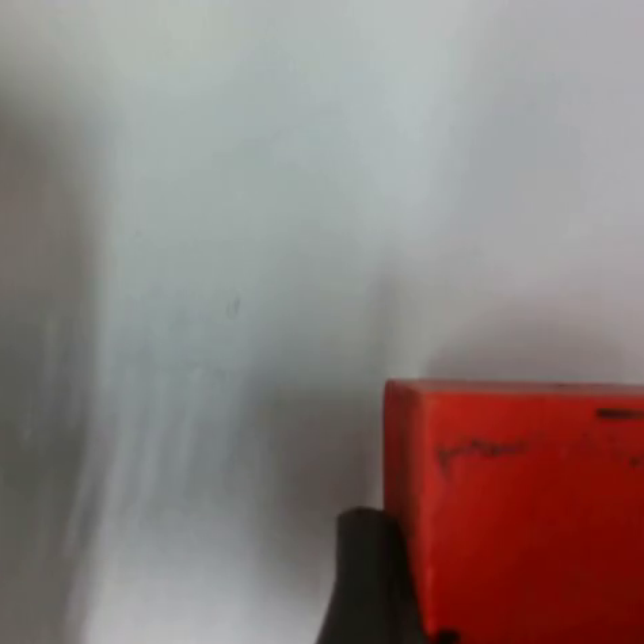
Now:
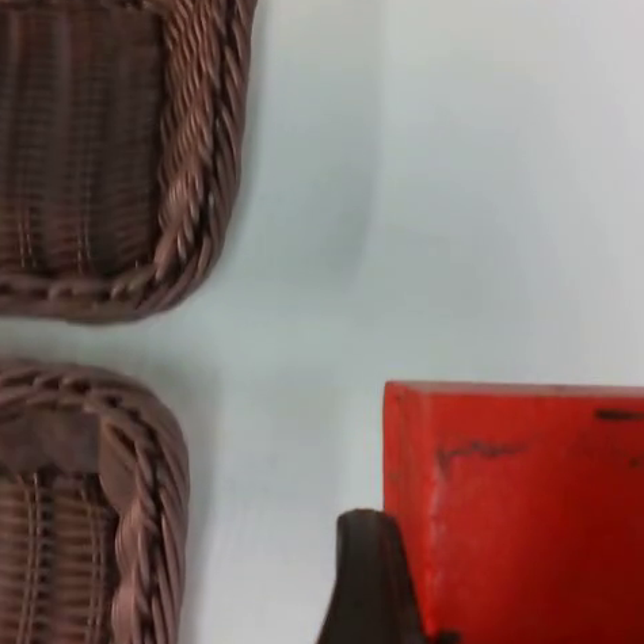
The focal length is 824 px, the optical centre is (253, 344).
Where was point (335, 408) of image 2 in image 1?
[359, 205]
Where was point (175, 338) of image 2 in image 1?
[5, 54]
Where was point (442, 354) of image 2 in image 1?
[603, 73]
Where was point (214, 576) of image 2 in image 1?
[107, 563]
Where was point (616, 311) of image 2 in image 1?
out of view
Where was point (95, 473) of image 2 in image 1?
out of view
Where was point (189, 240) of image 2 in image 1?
out of view
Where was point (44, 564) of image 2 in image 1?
out of view
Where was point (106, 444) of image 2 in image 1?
out of view
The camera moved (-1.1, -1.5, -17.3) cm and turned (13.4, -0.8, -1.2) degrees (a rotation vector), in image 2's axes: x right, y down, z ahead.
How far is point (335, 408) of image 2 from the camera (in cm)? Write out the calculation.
In image 1: (359, 205)
Lens distortion: small
Without the rotation = (359, 205) rotated by (-13.4, 0.8, 1.2) degrees = (370, 401)
Parallax in x = 370 - 335 = 35 px
Pixels from centre = 370 - 253 = 117 px
Depth = (focal length * move right - pixels from centre * move ahead) / parallax = (824 * (-1.1) - 117 * (-17.3)) / 35 = (-906.4 - (-2024.1)) / 35 = 1117.7 / 35 = 31.9 cm
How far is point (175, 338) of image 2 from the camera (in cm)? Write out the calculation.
In image 1: (5, 54)
Lens distortion: small
Without the rotation = (5, 54) rotated by (-13.4, 0.8, 1.2) degrees = (34, 254)
Parallax in x = 34 - 175 = -141 px
Pixels from centre = 34 - 253 = -219 px
Depth = (focal length * move right - pixels from centre * move ahead) / parallax = (824 * (-1.1) - (-219) * (-17.3)) / (-141) = (-906.4 - 3788.7) / (-141) = -4695.1 / (-141) = 33.3 cm
